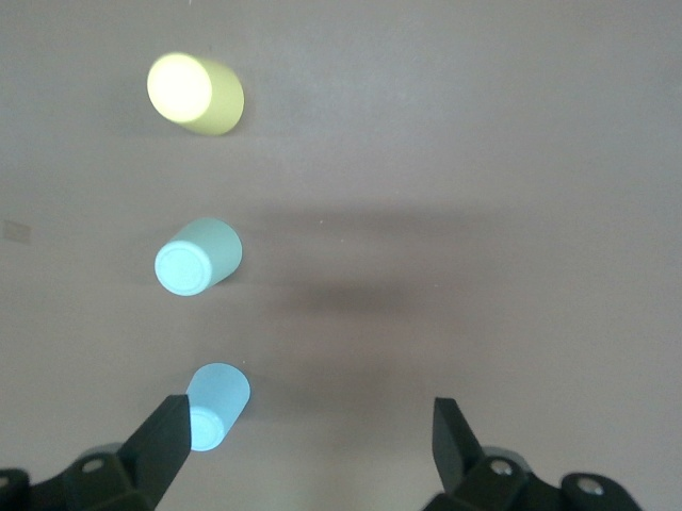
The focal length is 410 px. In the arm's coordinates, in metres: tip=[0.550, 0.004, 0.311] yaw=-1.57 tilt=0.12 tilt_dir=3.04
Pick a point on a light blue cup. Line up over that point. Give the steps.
Light blue cup: pixel (203, 254)
Going straight down, the gripper lands at: (335, 243)
Error right in the picture ≈ -0.124 m
Error up in the picture ≈ 0.006 m (measured in the arm's xy plane; from this camera angle, the point appears below the landing spot)
Picture right, in the arm's axes = (cos(yaw), sin(yaw)) = (cos(-1.57), sin(-1.57)) = (0.001, -1.000)
Picture up, in the arm's axes = (-sin(yaw), cos(yaw)) = (1.000, 0.001)
Move = error right × picture right + error up × picture up = -0.124 × (0.001, -1.000) + 0.006 × (1.000, 0.001) = (0.006, 0.124) m
Goal = tip + move = (0.550, 0.004) + (0.006, 0.124) = (0.556, 0.128) m
Distance to move = √(0.006² + 0.124²) = 0.124 m
Lined up before moving (within 0.02 m)? 0.124 ≥ 0.02, so no
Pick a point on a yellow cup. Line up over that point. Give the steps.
Yellow cup: pixel (197, 93)
Going straight down, the gripper lands at: (335, 243)
Error right in the picture ≈ -0.115 m
Error up in the picture ≈ 0.151 m
Picture right, in the arm's axes = (cos(yaw), sin(yaw)) = (cos(-1.57), sin(-1.57)) = (0.001, -1.000)
Picture up, in the arm's axes = (-sin(yaw), cos(yaw)) = (1.000, 0.001)
Move = error right × picture right + error up × picture up = -0.115 × (0.001, -1.000) + 0.151 × (1.000, 0.001) = (0.151, 0.115) m
Goal = tip + move = (0.550, 0.004) + (0.151, 0.115) = (0.701, 0.119) m
Distance to move = √(0.151² + 0.115²) = 0.190 m
Lined up before moving (within 0.02 m)? 0.190 ≥ 0.02, so no
